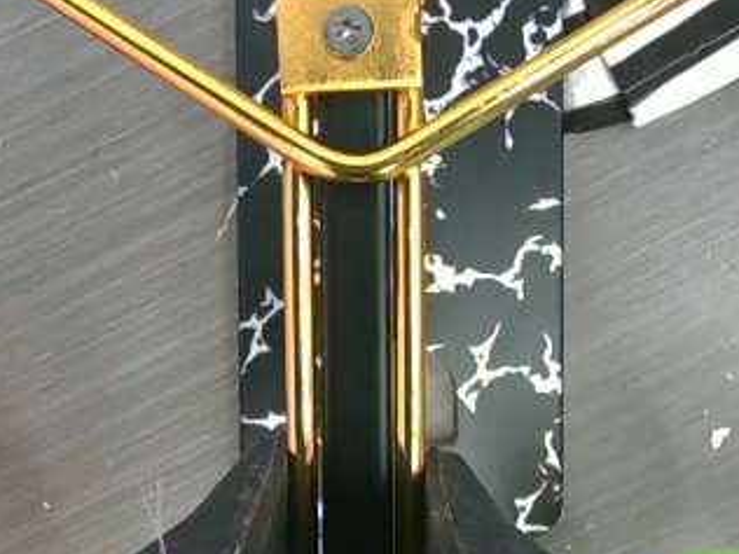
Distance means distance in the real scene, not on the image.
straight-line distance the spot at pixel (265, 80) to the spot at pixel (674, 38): 175 millimetres
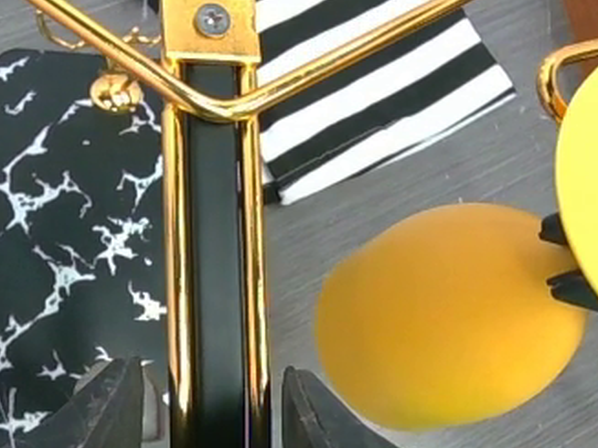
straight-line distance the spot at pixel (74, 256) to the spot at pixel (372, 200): 195 millimetres
